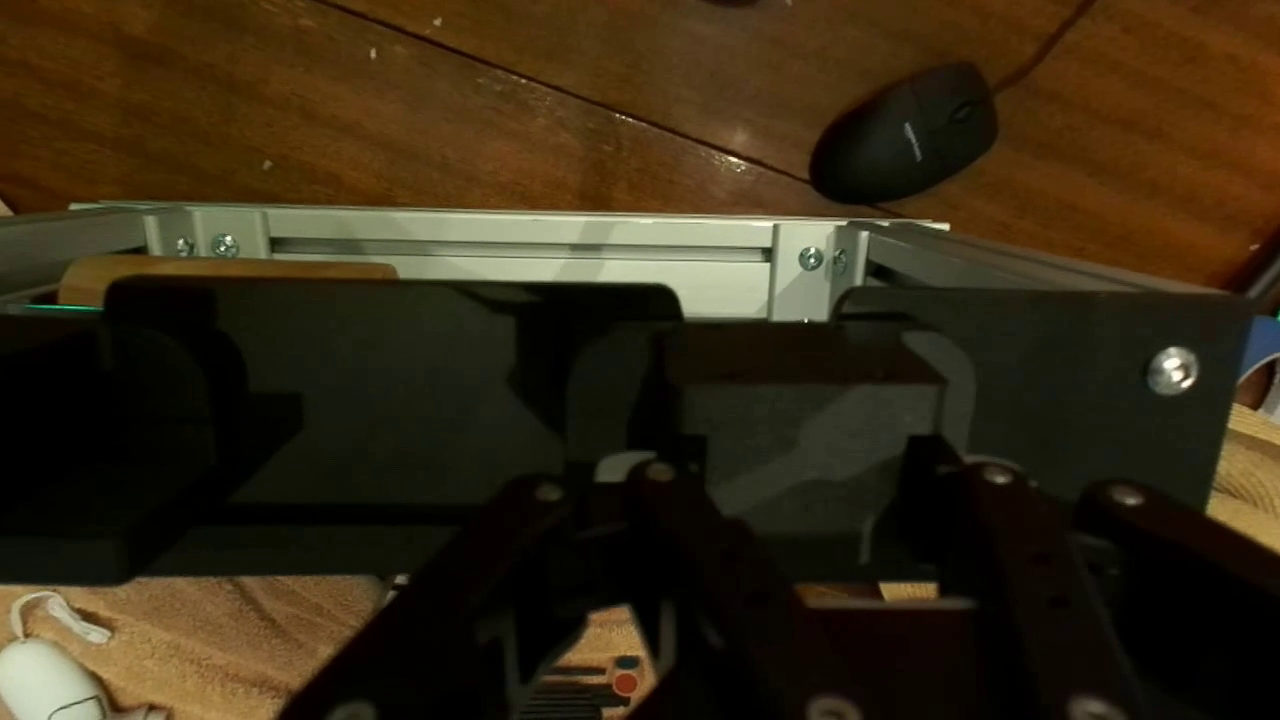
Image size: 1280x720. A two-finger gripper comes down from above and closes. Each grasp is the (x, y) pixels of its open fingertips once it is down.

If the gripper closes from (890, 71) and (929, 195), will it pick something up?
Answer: Yes

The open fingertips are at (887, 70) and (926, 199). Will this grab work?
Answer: Yes

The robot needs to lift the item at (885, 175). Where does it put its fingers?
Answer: [[875, 73], [923, 203]]

